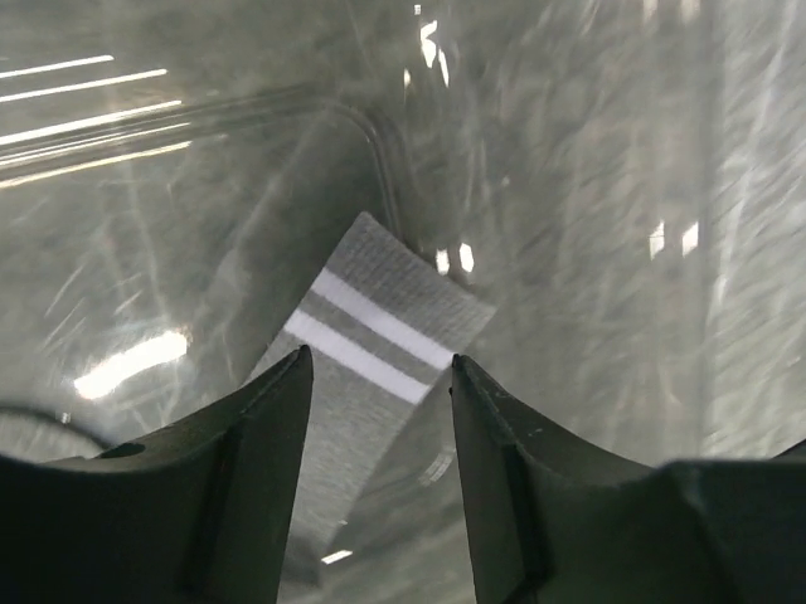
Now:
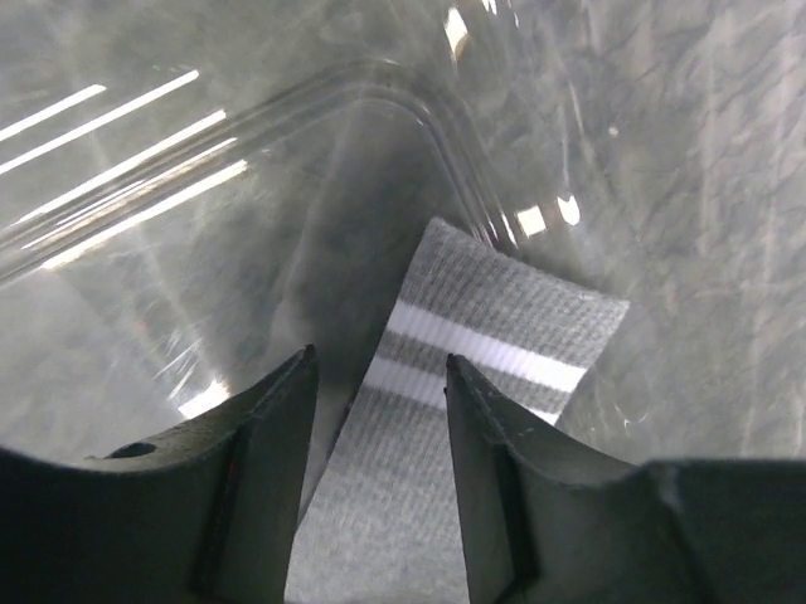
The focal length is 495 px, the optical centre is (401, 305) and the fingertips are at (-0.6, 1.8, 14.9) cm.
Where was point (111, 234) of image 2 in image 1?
[105, 164]
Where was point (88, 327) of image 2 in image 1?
[64, 234]
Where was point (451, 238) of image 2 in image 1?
[373, 229]
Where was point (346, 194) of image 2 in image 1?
[301, 179]
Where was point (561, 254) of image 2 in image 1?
[453, 262]
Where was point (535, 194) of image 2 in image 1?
[443, 213]
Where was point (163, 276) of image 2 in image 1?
[139, 207]
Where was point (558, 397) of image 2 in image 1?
[431, 372]
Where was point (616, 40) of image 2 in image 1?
[518, 118]
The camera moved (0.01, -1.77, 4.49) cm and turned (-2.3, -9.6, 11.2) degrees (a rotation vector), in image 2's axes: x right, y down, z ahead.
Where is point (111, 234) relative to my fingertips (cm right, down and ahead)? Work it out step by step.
Match in image 1: (105, 164)
Lens distortion: small
With the camera's turn undone = (105, 164) rotated by (2.3, 9.6, -11.2) degrees = (184, 203)
Disparity in x = 184 - 111 = 73 px
Pixels from centre = 184 - 401 = -217 px
Depth = (focal length · move right - pixels from centre · move ahead) / disparity = (495 · 0.01 - (-217) · 4.49) / 73 = (4.95 - (-974.33)) / 73 = 979.28 / 73 = 13.4 cm
Right of the camera = (x - centre x) · depth / focal length = (111 - 401) · 13.4 / 495 = -7.9 cm
Down from the camera = (y - centre y) · depth / focal length = (234 - 305) · 13.4 / 495 = -1.9 cm
From the fingertips = (right, down, depth) - fingertips = (-7.9, -1.9, 13.4) - (-0.6, 1.8, 14.9) = (-7.3, -3.7, -1.5) cm
Would closing now pinch that exact spot? no
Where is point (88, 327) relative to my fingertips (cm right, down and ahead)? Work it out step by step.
Match in image 1: (64, 234)
Lens distortion: small
With the camera's turn undone = (64, 234) rotated by (2.3, 9.6, -11.2) degrees = (164, 275)
Disparity in x = 164 - 88 = 76 px
Pixels from centre = 164 - 401 = -237 px
Depth = (focal length · move right - pixels from centre · move ahead) / disparity = (495 · 0.01 - (-237) · 4.49) / 76 = (4.95 - (-1064.13)) / 76 = 1069.08 / 76 = 14.1 cm
Right of the camera = (x - centre x) · depth / focal length = (88 - 401) · 14.1 / 495 = -8.9 cm
Down from the camera = (y - centre y) · depth / focal length = (327 - 305) · 14.1 / 495 = 0.6 cm
From the fingertips = (right, down, depth) - fingertips = (-8.9, 0.6, 14.1) - (-0.6, 1.8, 14.9) = (-8.3, -1.2, -0.8) cm
Would closing now pinch that exact spot? no
